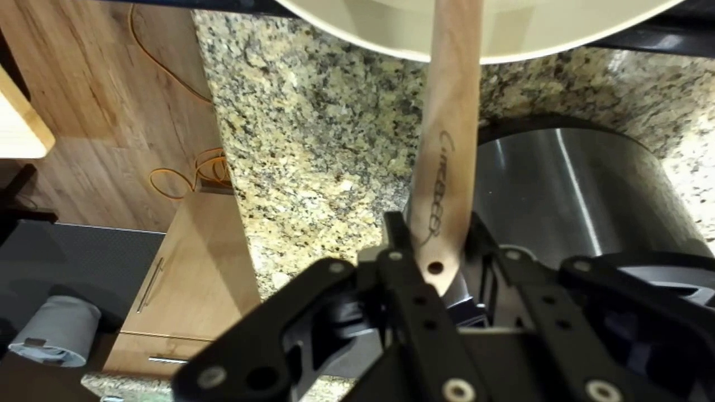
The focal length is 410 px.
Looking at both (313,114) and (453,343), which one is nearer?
(453,343)

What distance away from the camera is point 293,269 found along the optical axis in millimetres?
613

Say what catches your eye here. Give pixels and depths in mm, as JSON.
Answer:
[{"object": "cooking stick", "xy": [449, 134], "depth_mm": 146}, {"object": "steel pot", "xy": [536, 190], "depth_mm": 297}, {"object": "speckled counter", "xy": [318, 140], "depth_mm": 415}, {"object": "cabinet", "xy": [192, 268], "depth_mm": 1457}, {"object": "pan", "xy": [380, 28], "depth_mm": 205}]

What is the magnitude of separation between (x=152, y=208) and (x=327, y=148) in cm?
183.4

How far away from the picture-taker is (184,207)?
1.66 metres

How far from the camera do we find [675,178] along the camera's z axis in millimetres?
417

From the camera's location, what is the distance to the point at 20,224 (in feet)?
7.04

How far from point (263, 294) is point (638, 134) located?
0.56 meters

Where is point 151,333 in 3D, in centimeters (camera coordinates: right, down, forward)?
(-65.7, 41.3, 128.9)

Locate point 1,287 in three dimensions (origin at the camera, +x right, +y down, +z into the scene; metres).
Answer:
(-2.389, 0.569, 2.731)

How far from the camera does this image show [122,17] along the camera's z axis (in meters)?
1.26

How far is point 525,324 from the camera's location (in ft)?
0.32

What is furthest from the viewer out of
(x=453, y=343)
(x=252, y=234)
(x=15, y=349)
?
(x=15, y=349)

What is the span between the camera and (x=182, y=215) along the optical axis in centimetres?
163.3

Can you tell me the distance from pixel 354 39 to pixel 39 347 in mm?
3247

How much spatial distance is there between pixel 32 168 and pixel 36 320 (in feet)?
4.67

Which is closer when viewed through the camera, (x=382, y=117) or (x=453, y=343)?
(x=453, y=343)

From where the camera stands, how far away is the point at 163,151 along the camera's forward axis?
167.6 centimetres
